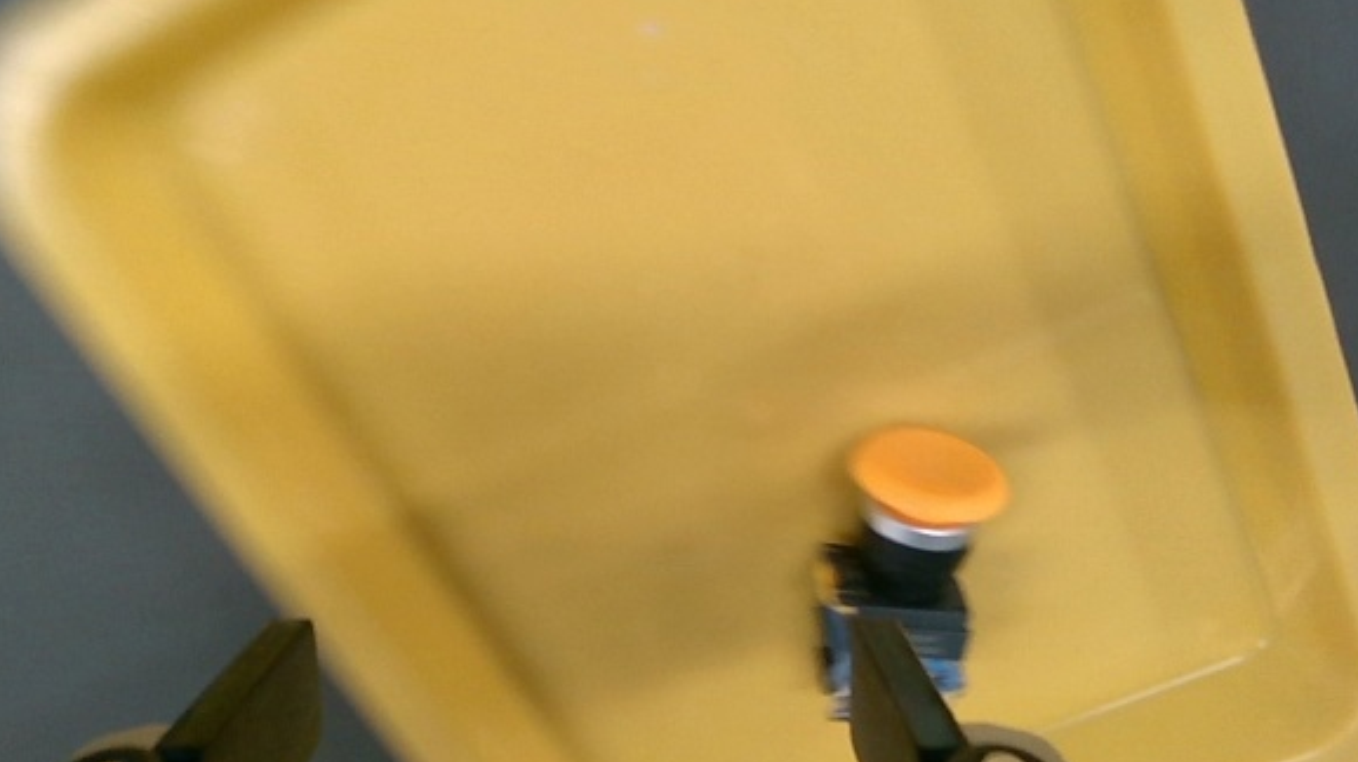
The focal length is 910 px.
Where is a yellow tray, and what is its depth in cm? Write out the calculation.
Location: (643, 234)
Edge pixels: (135, 413), (1298, 200)
Size in the image = √((1298 − 135)² + (413 − 200)²) = 1182 px
Real size ≈ 27.6 cm
Distance = focal length × real size ÷ size in the image = 910 × 27.6 ÷ 1182 = 21.2 cm
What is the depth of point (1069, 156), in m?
0.223
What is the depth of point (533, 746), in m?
0.286
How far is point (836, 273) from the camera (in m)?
0.236
